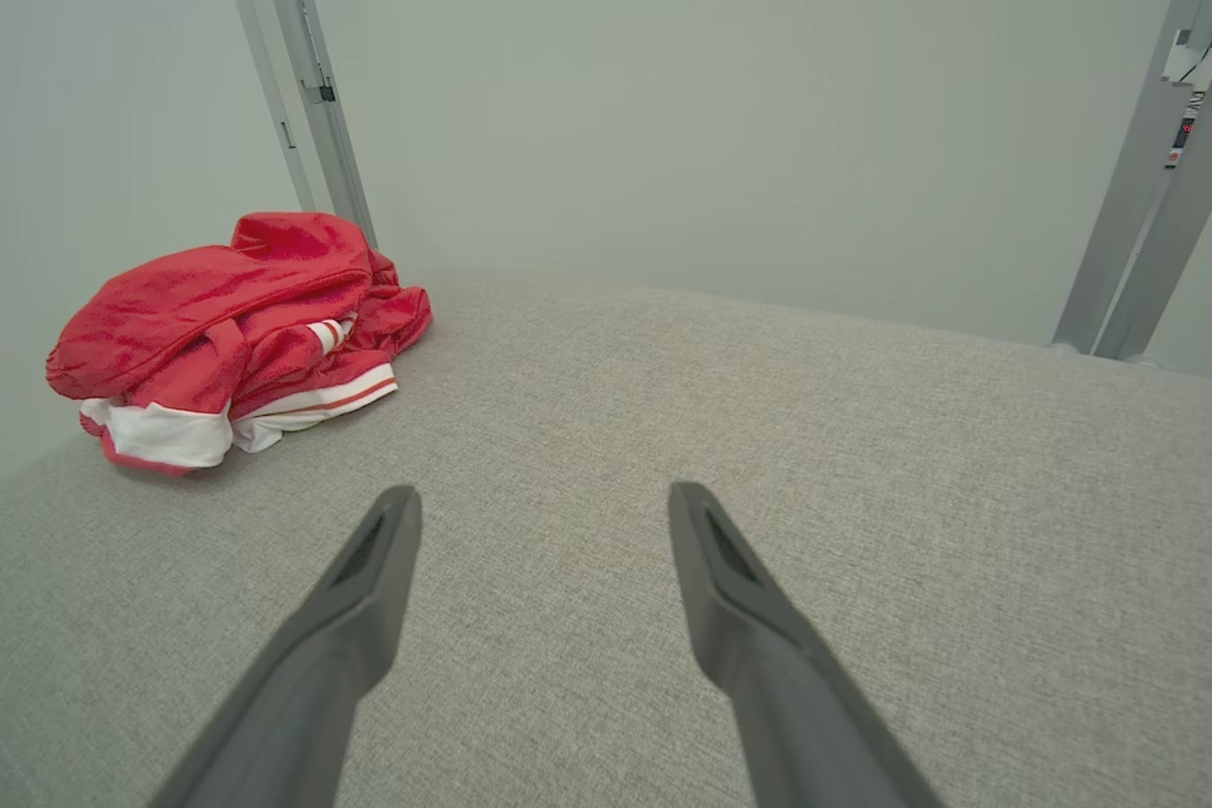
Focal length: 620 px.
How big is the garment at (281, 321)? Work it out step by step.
Physical size: about 22.2 cm
Endpoints: (81, 415), (395, 269)
Size in the image = sqrt((395 - 81)^2 + (415 - 269)^2) = 346 px
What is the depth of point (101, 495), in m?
0.365
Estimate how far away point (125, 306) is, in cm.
36.5
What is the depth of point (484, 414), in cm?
35.5
